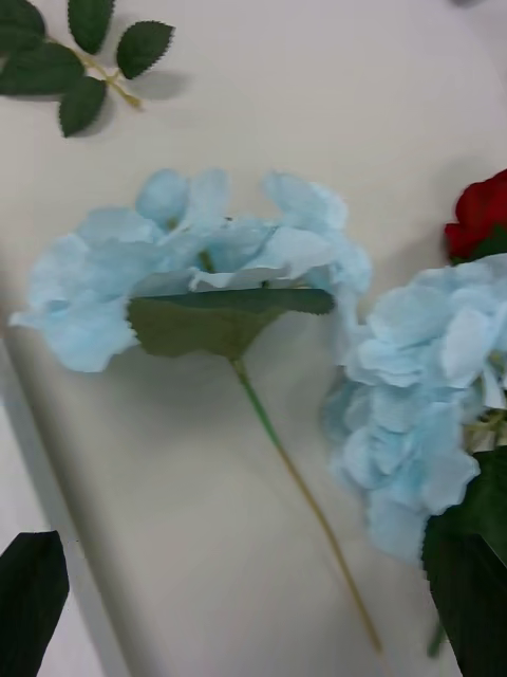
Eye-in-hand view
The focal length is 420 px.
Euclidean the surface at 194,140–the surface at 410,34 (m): 0.223
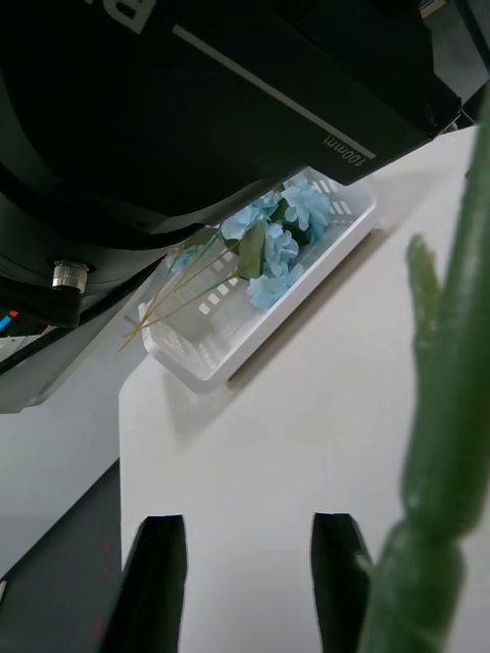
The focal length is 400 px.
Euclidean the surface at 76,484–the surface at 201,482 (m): 2.426
